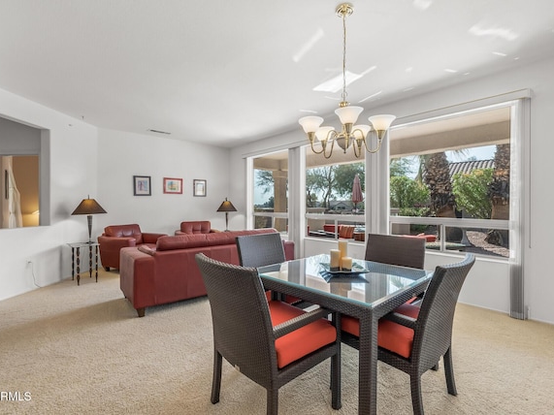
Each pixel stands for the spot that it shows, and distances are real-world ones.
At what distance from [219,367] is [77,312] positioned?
236 centimetres

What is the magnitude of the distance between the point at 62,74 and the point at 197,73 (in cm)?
149

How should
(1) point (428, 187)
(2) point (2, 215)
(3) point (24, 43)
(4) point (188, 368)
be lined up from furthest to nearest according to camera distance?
(2) point (2, 215), (1) point (428, 187), (3) point (24, 43), (4) point (188, 368)

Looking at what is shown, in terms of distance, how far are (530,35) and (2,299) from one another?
20.6 ft

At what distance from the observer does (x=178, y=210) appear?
6450 mm

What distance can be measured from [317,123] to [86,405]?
2450 mm

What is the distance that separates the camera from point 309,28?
2337 millimetres

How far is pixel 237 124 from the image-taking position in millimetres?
5127

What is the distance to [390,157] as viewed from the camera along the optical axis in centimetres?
420

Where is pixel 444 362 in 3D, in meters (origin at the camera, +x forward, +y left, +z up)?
(1.84, -1.06, -0.98)

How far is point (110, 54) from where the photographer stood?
108 inches

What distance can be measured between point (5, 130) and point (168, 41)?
386cm

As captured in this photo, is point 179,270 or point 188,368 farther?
point 179,270

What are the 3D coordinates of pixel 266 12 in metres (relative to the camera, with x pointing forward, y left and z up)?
(2.14, 0.08, 1.45)

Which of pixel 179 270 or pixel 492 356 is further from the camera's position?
pixel 179 270

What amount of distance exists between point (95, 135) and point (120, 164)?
660 mm

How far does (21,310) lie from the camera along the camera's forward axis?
322 cm

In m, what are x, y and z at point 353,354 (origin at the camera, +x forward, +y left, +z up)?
(2.35, -0.62, -1.20)

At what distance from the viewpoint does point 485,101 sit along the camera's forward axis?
3215 mm

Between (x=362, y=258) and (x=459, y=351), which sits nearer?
(x=459, y=351)

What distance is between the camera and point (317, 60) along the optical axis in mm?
2851

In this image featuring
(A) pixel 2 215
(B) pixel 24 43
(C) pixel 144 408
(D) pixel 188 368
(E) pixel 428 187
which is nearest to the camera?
(C) pixel 144 408

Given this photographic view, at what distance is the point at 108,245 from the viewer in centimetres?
481
